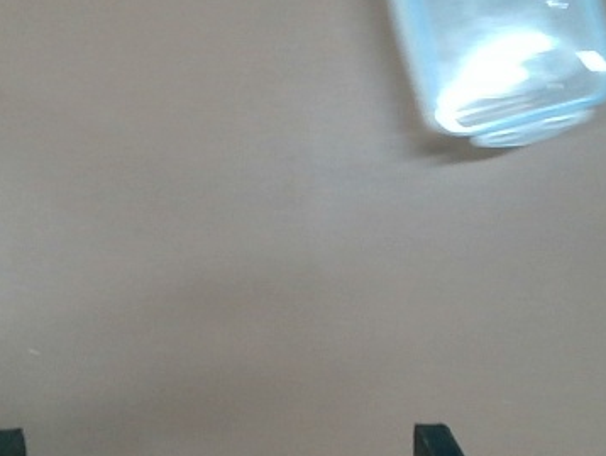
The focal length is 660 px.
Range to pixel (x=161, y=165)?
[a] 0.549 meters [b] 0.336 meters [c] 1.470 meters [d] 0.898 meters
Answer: a
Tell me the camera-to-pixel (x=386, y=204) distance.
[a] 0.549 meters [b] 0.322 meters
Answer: a
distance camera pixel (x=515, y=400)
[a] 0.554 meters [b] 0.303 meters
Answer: a
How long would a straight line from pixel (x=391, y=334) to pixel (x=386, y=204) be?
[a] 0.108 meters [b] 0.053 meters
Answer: a
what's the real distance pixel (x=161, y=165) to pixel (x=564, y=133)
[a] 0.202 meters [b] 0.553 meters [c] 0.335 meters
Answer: c
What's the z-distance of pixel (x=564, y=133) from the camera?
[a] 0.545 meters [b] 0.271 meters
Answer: a
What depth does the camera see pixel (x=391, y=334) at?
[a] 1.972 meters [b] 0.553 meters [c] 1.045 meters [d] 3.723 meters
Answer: b
